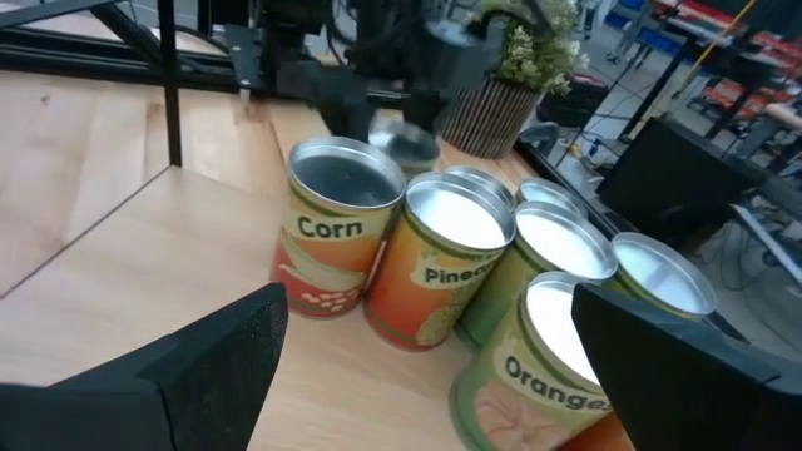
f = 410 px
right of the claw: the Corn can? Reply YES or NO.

NO

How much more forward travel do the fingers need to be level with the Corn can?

10.8 cm

